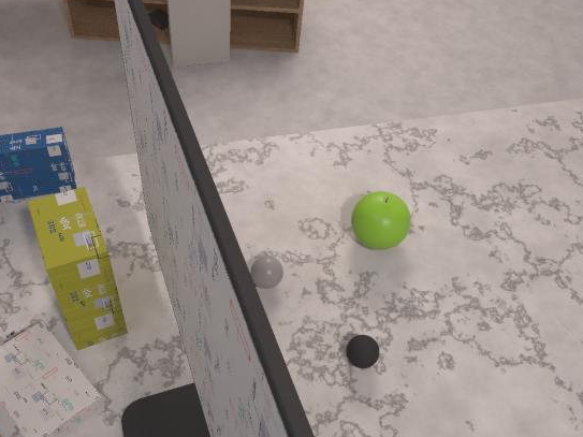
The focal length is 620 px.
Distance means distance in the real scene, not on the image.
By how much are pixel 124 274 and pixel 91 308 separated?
0.415ft

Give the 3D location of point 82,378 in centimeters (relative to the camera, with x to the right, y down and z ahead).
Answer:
(-23.2, 17.7, 67.8)

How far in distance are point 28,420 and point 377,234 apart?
0.47 meters

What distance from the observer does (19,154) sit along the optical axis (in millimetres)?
812

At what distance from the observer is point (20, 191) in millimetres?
861

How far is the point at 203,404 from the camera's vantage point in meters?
0.57

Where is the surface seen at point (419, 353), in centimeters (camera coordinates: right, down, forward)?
(15.8, 16.8, 76.4)

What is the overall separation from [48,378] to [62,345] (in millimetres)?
63

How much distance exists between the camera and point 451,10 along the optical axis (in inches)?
101.32

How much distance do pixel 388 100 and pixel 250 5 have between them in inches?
22.77

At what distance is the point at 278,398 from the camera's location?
9.48 inches

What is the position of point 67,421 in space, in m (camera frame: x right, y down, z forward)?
(-0.238, 0.215, 0.647)

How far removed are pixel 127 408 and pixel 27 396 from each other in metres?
0.11

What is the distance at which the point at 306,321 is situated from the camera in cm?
78.1

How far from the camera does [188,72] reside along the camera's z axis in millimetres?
2171

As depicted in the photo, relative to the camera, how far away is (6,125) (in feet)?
6.33

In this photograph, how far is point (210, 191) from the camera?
1.007ft
